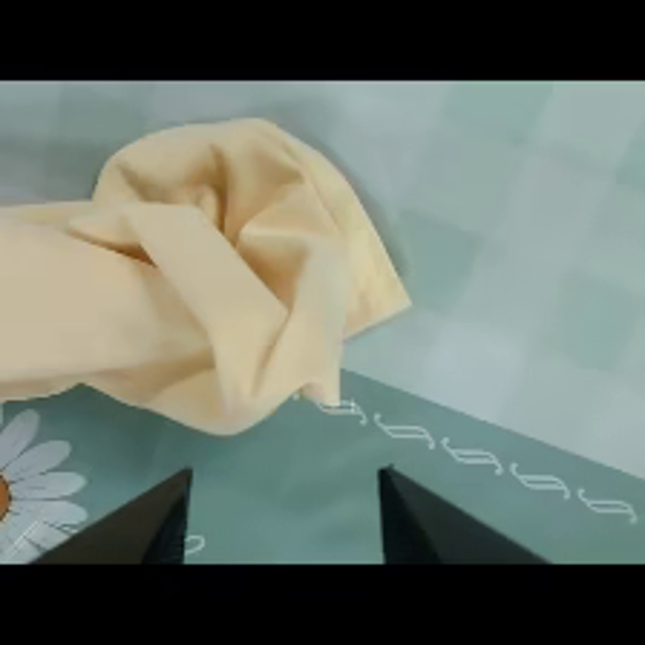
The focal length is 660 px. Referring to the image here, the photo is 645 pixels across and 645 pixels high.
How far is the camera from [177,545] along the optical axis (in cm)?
17.7

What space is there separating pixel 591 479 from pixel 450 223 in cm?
14.9

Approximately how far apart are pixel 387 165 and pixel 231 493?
0.183m

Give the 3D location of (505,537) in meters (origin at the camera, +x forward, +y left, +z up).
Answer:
(0.147, -0.050, -0.040)

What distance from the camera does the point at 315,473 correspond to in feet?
1.123

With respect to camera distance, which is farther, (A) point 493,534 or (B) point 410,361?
(B) point 410,361

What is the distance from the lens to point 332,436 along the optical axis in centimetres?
33.5

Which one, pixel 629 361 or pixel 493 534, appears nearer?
pixel 493 534

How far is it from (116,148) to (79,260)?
0.070m

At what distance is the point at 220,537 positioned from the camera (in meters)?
0.360

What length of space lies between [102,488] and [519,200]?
0.832 ft

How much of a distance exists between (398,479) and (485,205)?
0.519 feet

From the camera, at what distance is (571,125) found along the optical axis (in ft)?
0.919

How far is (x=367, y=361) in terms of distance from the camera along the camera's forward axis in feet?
1.050

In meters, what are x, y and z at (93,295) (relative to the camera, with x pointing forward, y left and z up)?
(0.255, 0.072, 0.024)

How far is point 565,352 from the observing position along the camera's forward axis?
0.311m

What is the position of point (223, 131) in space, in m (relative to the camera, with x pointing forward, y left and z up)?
(0.282, 0.024, 0.097)

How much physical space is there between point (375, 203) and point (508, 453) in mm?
142

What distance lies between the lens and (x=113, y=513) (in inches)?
6.20

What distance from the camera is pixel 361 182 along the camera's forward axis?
0.292 metres
